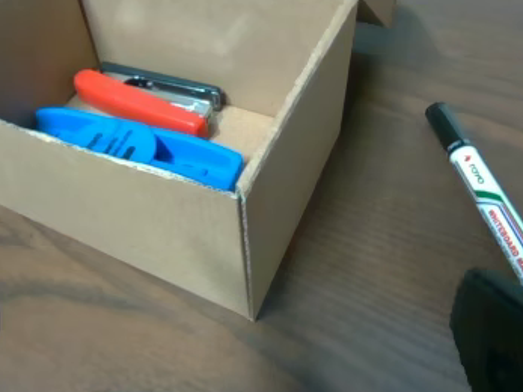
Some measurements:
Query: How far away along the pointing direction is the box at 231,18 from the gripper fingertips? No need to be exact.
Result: Approx. 21 cm.
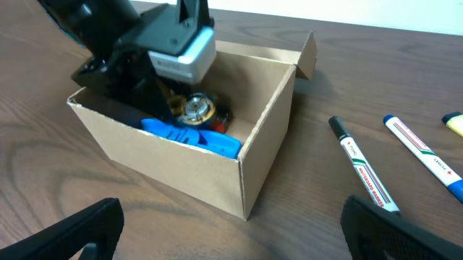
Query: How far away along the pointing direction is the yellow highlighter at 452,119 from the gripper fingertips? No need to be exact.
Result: Approx. 19 cm.
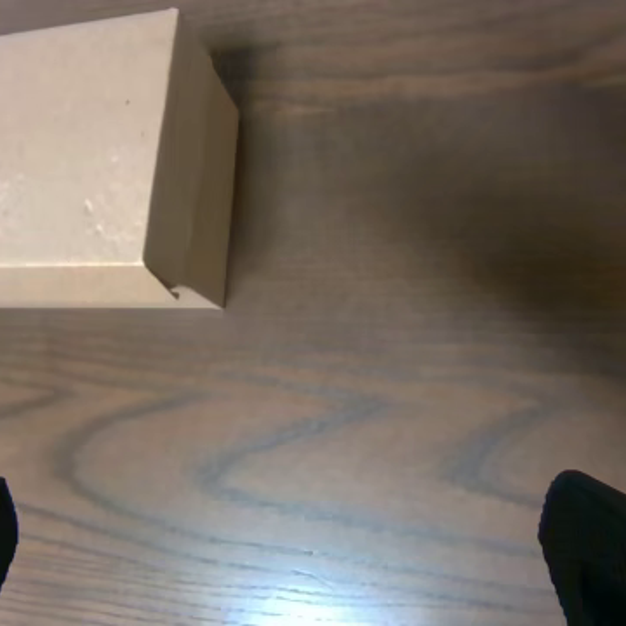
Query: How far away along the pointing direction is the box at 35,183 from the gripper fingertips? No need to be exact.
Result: Approx. 19 cm.
